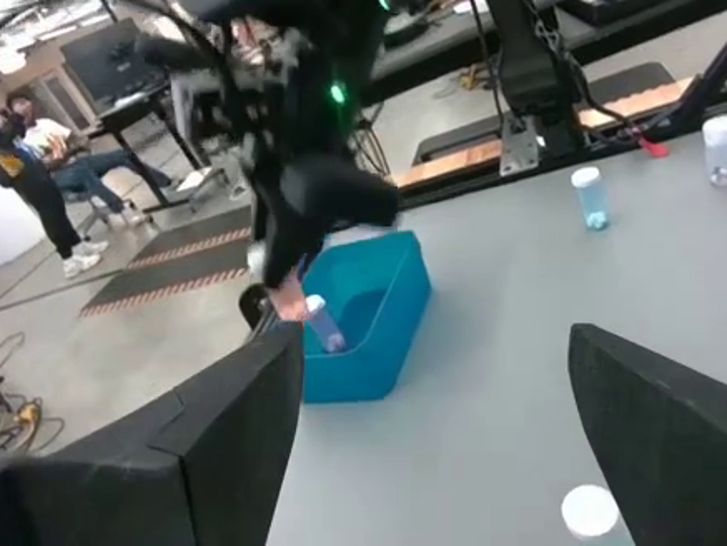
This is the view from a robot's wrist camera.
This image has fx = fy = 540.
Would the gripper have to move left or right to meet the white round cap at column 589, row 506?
right
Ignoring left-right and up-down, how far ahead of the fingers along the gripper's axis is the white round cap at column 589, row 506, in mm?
122
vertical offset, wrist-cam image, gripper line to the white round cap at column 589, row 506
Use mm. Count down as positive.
+167
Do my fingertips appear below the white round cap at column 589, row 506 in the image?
no
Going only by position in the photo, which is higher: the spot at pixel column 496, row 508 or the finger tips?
the finger tips
